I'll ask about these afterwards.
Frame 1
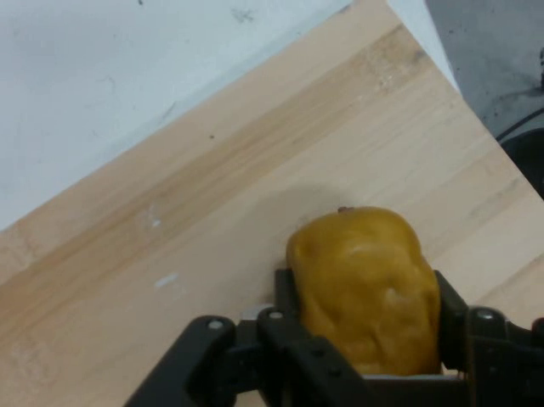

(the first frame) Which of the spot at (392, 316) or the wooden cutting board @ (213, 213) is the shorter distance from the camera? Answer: spot at (392, 316)
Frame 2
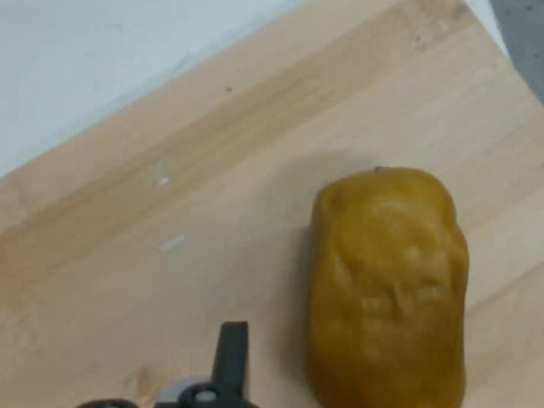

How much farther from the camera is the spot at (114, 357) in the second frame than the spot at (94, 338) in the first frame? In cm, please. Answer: 5
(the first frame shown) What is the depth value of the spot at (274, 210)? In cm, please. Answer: 23
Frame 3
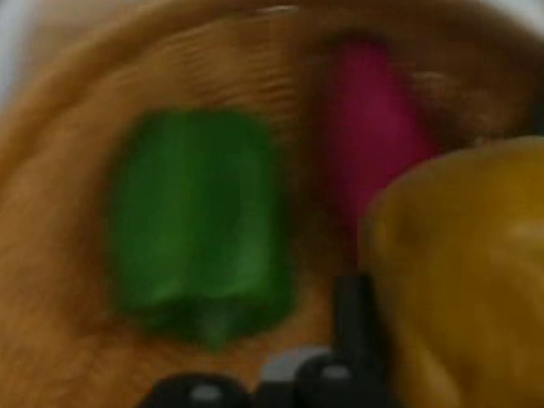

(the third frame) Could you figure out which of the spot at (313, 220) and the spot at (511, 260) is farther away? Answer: spot at (313, 220)
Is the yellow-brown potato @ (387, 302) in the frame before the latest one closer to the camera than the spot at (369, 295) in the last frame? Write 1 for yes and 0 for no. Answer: 0
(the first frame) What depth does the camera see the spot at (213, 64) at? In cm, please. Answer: 25
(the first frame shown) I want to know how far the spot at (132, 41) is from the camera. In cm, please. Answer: 25
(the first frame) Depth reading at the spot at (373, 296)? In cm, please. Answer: 15
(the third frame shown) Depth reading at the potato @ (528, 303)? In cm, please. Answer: 15
